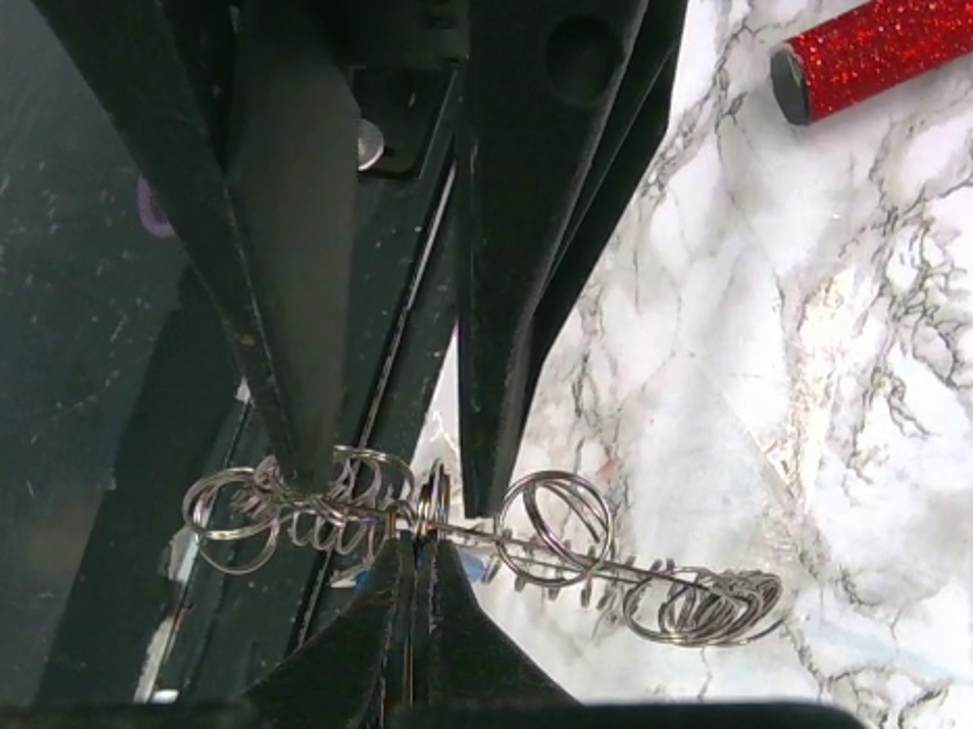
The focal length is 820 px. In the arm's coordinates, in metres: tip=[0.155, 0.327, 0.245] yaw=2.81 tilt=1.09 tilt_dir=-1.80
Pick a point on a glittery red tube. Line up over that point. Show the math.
Glittery red tube: at (971, 3)
Where the gripper would land: (539, 595)
Offset right in the image ≈ 0.197 m
Offset up in the image ≈ 0.247 m
Image right, in the arm's axes = (cos(yaw), sin(yaw)) = (cos(2.81), sin(2.81)) = (-0.946, 0.326)
Image up, in the arm's axes = (-sin(yaw), cos(yaw)) = (-0.326, -0.946)
Move = offset right · image right + offset up · image up = 0.197 · (-0.946, 0.326) + 0.247 · (-0.326, -0.946) = (-0.267, -0.169) m
Target = tip + move = (0.155, 0.327) + (-0.267, -0.169) = (-0.112, 0.158) m
Length of the move = √((-0.267)² + (-0.169)²) = 0.316 m
Already lined up (within 0.02 m)? 0.316 ≥ 0.02, so no
